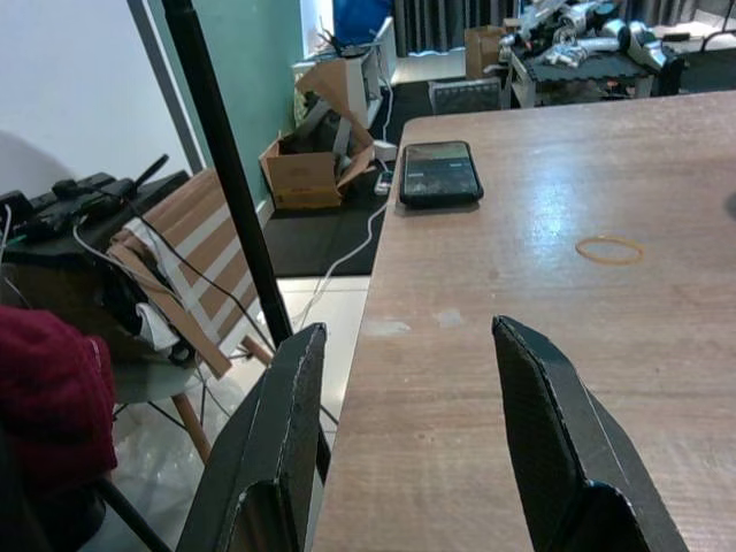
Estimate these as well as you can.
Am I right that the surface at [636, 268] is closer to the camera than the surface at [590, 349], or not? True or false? false
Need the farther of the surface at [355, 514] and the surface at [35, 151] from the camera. the surface at [35, 151]
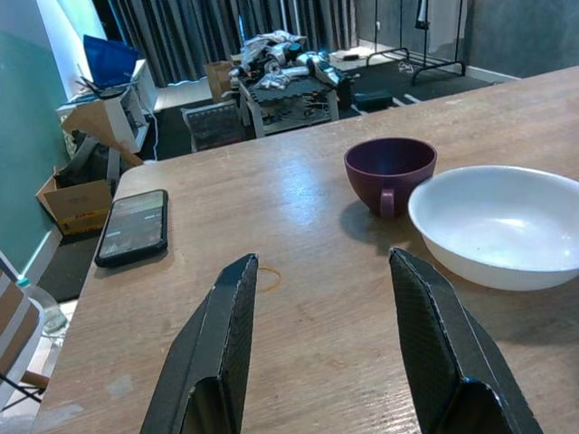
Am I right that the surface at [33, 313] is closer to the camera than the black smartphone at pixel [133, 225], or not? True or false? false
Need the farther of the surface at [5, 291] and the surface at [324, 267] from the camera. the surface at [5, 291]
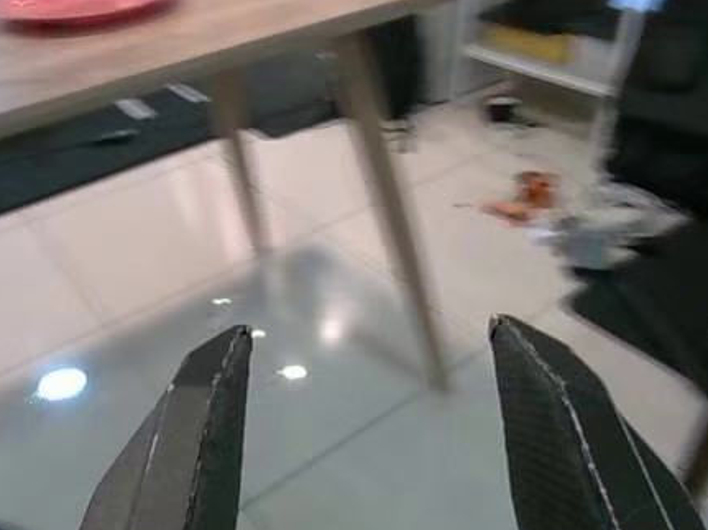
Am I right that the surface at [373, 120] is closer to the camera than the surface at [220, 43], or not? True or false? false
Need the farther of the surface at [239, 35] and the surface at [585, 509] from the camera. the surface at [239, 35]
